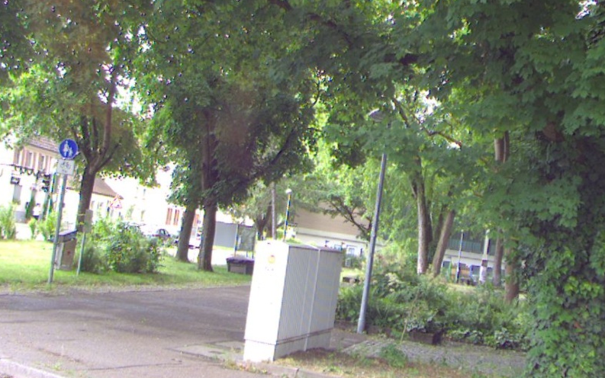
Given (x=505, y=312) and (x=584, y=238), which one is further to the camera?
(x=505, y=312)

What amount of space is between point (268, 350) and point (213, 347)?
156 cm

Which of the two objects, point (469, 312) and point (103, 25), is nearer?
point (103, 25)

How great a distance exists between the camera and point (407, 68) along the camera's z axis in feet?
33.3

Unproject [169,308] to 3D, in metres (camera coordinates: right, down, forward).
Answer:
(-2.50, 2.18, 14.22)

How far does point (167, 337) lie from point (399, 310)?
5.98 meters

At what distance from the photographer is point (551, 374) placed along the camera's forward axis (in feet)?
27.4

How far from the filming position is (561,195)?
7.80 metres

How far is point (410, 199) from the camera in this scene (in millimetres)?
42984

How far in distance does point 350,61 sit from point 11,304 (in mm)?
6293

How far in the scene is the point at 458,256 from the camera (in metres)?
68.5

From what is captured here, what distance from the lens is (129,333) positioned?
32.5ft

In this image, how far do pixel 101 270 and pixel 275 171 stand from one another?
9.45m

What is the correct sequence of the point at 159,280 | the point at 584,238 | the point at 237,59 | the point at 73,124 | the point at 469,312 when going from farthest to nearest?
the point at 73,124 > the point at 159,280 > the point at 469,312 > the point at 237,59 > the point at 584,238

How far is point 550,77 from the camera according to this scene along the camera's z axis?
6.95 metres

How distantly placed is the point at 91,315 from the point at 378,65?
5.58 meters

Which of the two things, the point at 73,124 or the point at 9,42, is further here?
the point at 73,124

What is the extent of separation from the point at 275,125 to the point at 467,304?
31.0ft

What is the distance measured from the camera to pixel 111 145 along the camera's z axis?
3218cm

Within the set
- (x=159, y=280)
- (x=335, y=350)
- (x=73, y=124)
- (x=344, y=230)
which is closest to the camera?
(x=335, y=350)

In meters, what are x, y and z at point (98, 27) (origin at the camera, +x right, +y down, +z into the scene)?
(-3.41, -2.60, 12.88)

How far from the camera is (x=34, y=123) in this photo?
26032mm

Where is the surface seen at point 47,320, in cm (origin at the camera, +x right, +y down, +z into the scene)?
(-346, 173, 1027)
